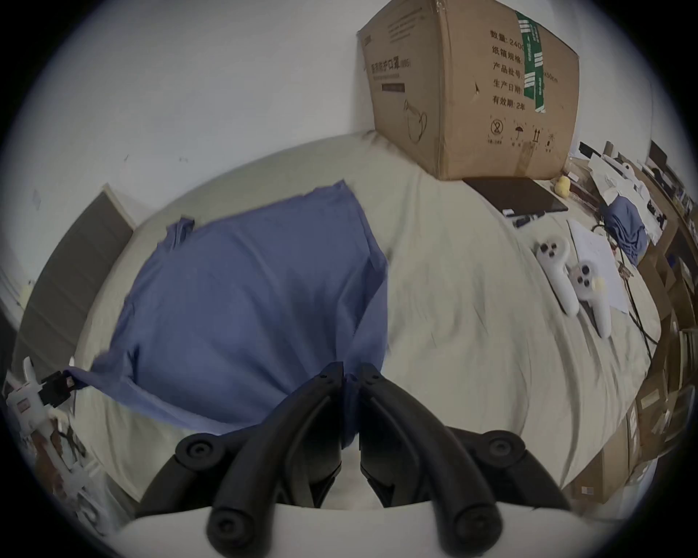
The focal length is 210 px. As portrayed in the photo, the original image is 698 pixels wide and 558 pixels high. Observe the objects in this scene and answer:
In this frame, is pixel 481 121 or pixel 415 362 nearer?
pixel 415 362

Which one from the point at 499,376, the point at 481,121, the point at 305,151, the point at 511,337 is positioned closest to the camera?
the point at 499,376

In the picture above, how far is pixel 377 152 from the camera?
0.565 meters

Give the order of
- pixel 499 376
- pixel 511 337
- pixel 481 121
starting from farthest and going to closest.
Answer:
pixel 481 121, pixel 511 337, pixel 499 376

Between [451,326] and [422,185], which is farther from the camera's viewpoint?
[422,185]

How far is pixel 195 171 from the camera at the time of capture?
2.422 feet

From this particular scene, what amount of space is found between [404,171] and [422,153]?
2.99 inches

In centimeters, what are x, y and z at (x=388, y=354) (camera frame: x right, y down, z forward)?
(4.2, 7.9, 20.5)

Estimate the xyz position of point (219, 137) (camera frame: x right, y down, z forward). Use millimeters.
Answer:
(-572, -633, 659)

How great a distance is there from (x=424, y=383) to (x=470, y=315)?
98 mm

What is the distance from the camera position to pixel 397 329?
22.0cm

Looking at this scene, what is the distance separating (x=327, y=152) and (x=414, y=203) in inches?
17.54

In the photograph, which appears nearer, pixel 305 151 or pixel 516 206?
pixel 516 206

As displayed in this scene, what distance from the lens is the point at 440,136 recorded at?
1.119 feet

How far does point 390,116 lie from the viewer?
55.5cm

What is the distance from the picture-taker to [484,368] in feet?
0.574

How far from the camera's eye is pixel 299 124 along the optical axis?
714 mm

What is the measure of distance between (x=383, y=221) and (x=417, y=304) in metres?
0.165

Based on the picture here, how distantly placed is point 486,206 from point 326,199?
322mm

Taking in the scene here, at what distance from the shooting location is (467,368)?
0.590 feet

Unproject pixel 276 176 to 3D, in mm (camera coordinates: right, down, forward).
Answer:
(-220, -315, 560)

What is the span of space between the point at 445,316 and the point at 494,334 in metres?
0.065

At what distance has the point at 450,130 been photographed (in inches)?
12.57
